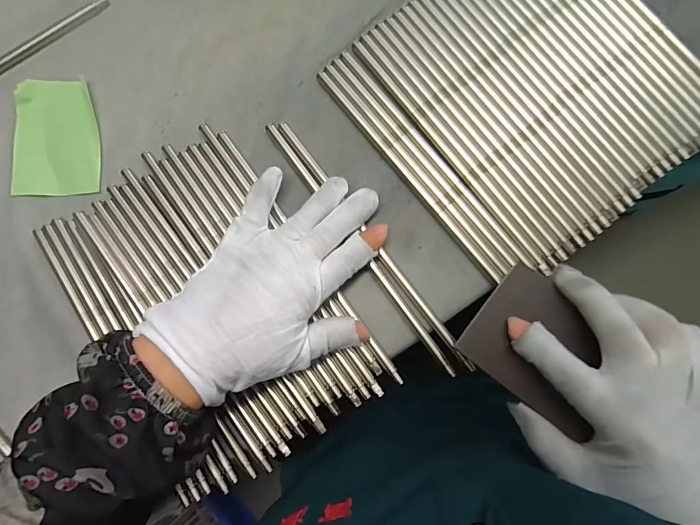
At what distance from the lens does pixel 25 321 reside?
28.4 cm

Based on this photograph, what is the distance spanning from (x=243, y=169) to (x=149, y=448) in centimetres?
19.4

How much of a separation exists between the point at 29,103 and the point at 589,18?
44.9cm

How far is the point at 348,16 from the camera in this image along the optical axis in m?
0.307

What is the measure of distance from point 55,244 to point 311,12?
0.880 feet

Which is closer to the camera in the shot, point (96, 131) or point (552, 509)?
point (552, 509)

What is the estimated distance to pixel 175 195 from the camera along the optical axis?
0.952 ft

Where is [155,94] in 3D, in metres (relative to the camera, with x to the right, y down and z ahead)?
(-0.155, -0.134, 0.306)

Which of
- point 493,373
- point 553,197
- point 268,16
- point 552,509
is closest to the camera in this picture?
point 552,509

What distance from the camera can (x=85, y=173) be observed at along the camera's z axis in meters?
0.297

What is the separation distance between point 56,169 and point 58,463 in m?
0.227

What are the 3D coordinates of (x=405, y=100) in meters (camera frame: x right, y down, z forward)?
(0.042, -0.124, 0.293)

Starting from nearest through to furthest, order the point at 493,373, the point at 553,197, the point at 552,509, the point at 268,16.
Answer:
the point at 552,509 < the point at 493,373 < the point at 553,197 < the point at 268,16

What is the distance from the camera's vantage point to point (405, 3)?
307 mm

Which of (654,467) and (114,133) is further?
(114,133)

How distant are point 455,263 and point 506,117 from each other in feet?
0.386

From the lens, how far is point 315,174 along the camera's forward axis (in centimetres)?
28.8

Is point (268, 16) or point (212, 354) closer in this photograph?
point (212, 354)

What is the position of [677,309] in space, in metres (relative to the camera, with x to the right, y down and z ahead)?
(0.964, 0.137, 1.130)

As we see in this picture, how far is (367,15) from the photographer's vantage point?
306 mm

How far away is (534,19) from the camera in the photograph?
0.300 meters

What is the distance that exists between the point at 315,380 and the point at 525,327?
0.140 metres

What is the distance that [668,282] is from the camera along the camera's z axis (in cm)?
111.6
